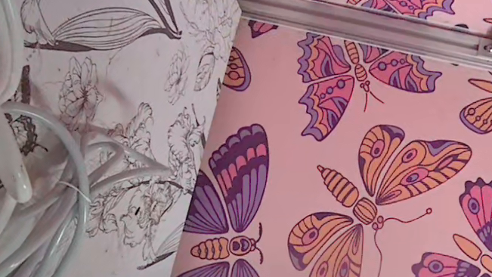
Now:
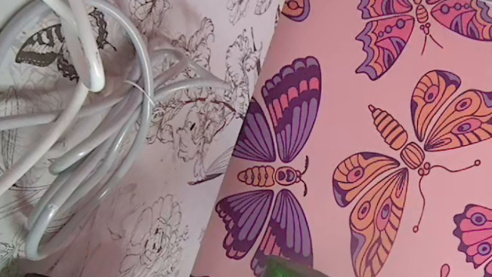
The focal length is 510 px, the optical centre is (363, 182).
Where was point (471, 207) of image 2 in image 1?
[428, 255]
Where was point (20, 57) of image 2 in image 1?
out of view
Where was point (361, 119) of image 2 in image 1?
[311, 180]
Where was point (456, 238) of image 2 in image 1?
out of view
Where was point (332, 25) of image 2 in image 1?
[274, 91]
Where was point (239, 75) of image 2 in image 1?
[184, 151]
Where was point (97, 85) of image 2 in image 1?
[24, 196]
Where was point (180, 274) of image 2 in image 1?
out of view
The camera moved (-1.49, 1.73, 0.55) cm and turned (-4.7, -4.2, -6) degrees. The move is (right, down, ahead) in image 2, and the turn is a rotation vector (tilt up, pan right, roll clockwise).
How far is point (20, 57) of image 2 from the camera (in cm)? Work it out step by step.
Match in image 1: out of view, so can't triangulate
Estimated depth ≈ 30.6 cm
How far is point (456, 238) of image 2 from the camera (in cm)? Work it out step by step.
Match in image 1: out of view, so can't triangulate
Estimated depth ≈ 70.0 cm
